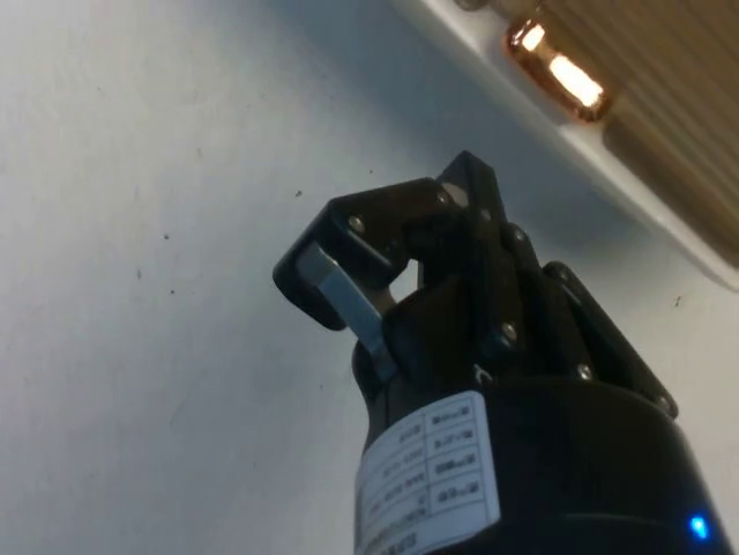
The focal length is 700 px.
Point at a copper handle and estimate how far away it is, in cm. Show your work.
Location: (558, 72)
Opposite edges: (512, 26), (601, 117)
Apparent size = sqrt((601 - 512)^2 + (117 - 26)^2) = 127 px
Physical size ≈ 4.5 cm
Depth = focal length * physical size / apparent size = 700 * 4.5 / 127 = 24.8 cm
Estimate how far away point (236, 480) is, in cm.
40.7
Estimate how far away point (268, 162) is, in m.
0.367
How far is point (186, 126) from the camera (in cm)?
35.8
